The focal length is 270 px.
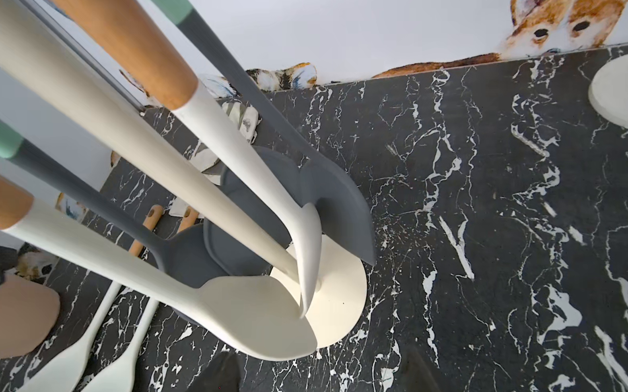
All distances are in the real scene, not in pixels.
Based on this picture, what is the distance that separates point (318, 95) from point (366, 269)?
0.34 metres

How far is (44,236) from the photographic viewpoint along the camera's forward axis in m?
0.12

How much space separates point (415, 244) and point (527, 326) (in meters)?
0.13

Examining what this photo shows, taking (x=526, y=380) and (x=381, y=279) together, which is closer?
(x=526, y=380)

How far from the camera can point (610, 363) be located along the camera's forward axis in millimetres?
225

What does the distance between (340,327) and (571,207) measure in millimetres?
295

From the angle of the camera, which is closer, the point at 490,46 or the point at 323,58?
the point at 490,46

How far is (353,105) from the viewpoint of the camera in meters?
0.49

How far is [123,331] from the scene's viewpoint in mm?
426

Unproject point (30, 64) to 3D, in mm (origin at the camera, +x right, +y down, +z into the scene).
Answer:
(-101, -44, 101)

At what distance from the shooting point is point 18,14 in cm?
9.6

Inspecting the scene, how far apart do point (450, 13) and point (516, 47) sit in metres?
0.12

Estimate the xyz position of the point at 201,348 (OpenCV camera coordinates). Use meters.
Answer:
(-0.157, 0.199, 0.367)

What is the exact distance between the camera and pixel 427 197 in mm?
360

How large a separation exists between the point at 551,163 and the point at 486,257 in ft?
0.48

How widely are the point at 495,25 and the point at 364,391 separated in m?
0.52

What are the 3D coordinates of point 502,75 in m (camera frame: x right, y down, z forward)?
(0.293, -0.174, 0.415)

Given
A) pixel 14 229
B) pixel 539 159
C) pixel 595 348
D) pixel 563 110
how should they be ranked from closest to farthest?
pixel 14 229 < pixel 595 348 < pixel 539 159 < pixel 563 110

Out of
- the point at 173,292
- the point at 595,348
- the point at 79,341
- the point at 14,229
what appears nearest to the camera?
the point at 14,229

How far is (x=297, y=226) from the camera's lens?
18.1 centimetres

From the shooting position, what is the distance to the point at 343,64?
20.82 inches

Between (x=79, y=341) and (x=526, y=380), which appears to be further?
(x=79, y=341)

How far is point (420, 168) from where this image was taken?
1.265 feet
